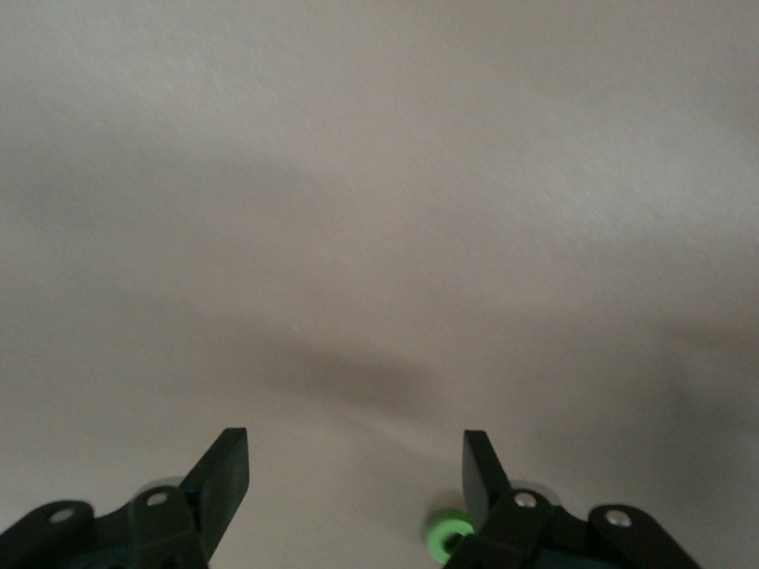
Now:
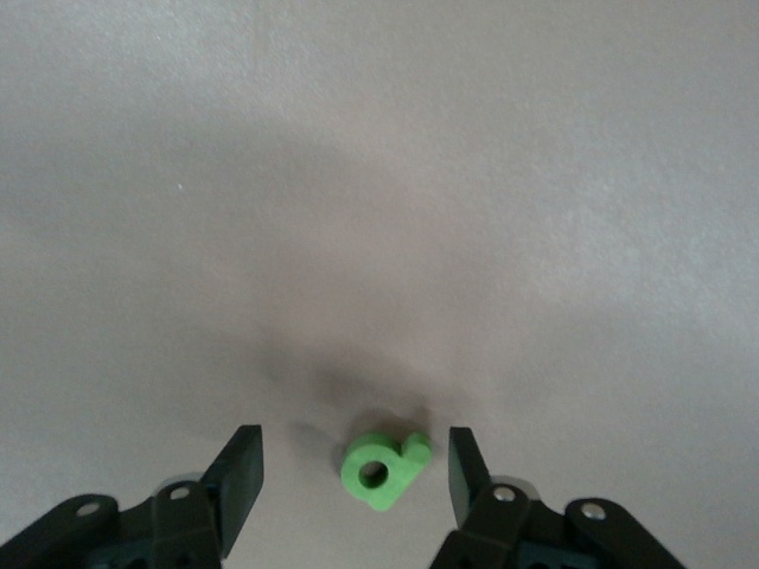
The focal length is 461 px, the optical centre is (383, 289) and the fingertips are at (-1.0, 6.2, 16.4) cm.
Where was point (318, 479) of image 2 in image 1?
[406, 547]
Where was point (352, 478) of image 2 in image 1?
[436, 546]
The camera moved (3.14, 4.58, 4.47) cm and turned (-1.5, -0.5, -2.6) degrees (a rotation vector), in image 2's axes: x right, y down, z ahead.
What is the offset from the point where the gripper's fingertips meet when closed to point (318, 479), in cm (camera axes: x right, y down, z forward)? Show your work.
Same point in image 1: (406, 547)
Lens distortion: small
With the camera's turn undone = (406, 547) rotated by (1.5, 0.5, 2.6) degrees = (398, 532)
Disparity in x = 398 - 318 = 80 px
Pixels from centre = 398 - 383 = 15 px
Depth = (focal length · move right - pixels from centre · move ahead) / disparity = (461 · 3.14 - 15 · 4.47) / 80 = (1447.54 - 67.05) / 80 = 1380.49 / 80 = 17.3 cm
Right of the camera = (x - centre x) · depth / focal length = (318 - 383) · 17.3 / 461 = -2.4 cm
Down from the camera = (y - centre y) · depth / focal length = (479 - 289) · 17.3 / 461 = 7.1 cm
Offset = (right, down, depth) - fingertips = (-2.4, 7.1, 17.3) - (-1.0, 6.2, 16.4) = (-1.4, 0.9, 0.9) cm
If I closed now, would that point be between the fingertips? maybe
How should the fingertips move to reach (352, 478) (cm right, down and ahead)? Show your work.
Same point in image 1: (436, 546)
Lens distortion: small
With the camera's turn undone = (436, 546) rotated by (1.5, 0.5, 2.6) degrees = (428, 533)
Disparity in x = 428 - 352 = 76 px
Pixels from centre = 428 - 383 = 45 px
Depth = (focal length · move right - pixels from centre · move ahead) / disparity = (461 · 3.14 - 45 · 4.47) / 76 = (1447.54 - 201.15) / 76 = 1246.39 / 76 = 16.4 cm
Right of the camera = (x - centre x) · depth / focal length = (352 - 383) · 16.4 / 461 = -1.1 cm
Down from the camera = (y - centre y) · depth / focal length = (478 - 289) · 16.4 / 461 = 6.7 cm
Offset = (right, down, depth) - fingertips = (-1.1, 6.7, 16.4) - (-1.0, 6.2, 16.4) = (-0.1, 0.5, 0.0) cm
If I closed now, would that point be between the fingertips? yes
